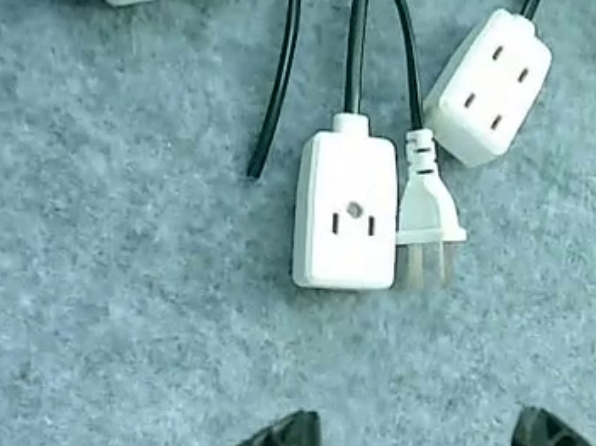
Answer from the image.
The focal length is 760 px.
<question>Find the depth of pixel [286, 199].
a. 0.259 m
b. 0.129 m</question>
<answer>a. 0.259 m</answer>
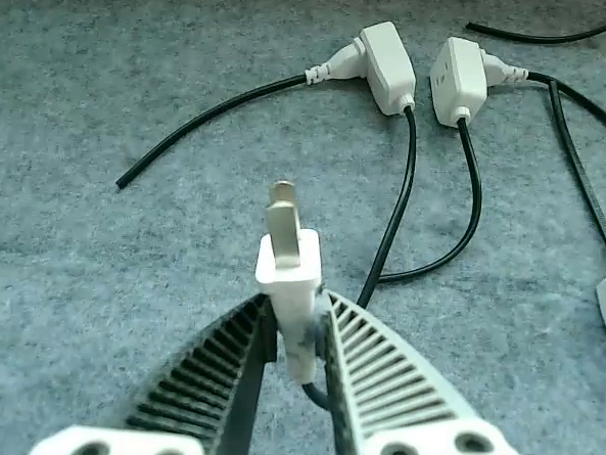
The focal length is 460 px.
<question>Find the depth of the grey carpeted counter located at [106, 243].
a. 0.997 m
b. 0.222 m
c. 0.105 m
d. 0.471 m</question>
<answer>b. 0.222 m</answer>
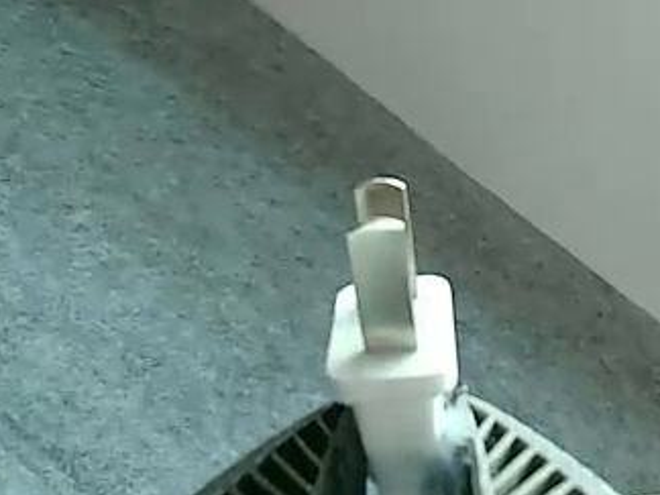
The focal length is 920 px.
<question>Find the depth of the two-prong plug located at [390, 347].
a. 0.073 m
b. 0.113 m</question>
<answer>b. 0.113 m</answer>
